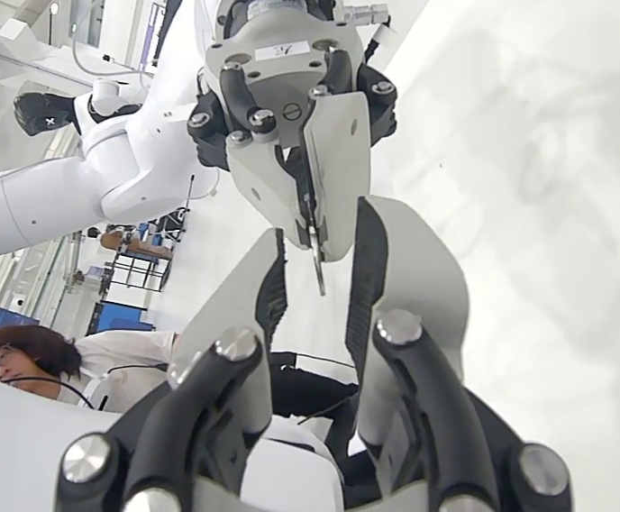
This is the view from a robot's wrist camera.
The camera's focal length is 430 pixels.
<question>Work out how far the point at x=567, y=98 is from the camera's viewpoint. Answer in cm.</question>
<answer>26.3 cm</answer>
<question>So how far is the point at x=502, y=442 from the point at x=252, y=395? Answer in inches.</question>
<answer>1.9 in</answer>
